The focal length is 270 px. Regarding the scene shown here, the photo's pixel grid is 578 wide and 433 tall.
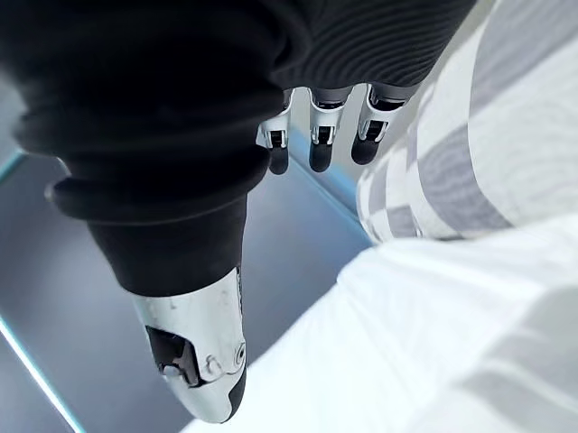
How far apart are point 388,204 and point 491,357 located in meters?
0.40

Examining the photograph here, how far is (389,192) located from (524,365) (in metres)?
0.42

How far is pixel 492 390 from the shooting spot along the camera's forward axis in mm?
169

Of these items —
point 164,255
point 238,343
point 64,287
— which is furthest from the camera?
point 64,287

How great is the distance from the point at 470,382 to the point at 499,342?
3.5 centimetres

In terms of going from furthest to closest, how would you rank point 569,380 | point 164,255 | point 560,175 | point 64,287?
point 64,287 > point 560,175 > point 569,380 > point 164,255

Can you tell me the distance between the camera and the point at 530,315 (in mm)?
182

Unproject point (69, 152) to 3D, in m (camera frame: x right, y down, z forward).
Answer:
(-0.041, -0.015, 0.053)

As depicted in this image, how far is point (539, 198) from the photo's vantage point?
7.95 inches

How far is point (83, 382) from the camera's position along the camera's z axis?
3.000ft

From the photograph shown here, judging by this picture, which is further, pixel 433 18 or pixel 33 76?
pixel 433 18

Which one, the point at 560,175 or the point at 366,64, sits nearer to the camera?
the point at 366,64

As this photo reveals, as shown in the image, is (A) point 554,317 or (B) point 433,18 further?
(A) point 554,317

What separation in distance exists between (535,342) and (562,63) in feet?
0.59

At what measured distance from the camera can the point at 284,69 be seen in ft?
0.23

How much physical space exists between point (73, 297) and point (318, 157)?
108.8 centimetres

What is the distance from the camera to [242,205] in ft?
0.24

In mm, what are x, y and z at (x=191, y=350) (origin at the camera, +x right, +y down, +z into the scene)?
(-25, 34, 74)

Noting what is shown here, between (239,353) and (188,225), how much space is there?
48 mm

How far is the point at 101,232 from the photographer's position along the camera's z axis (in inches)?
2.43

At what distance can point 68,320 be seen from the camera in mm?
934

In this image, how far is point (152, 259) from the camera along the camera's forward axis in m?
0.06

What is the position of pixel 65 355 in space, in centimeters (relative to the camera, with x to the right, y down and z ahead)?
(-74.1, 44.3, 92.3)
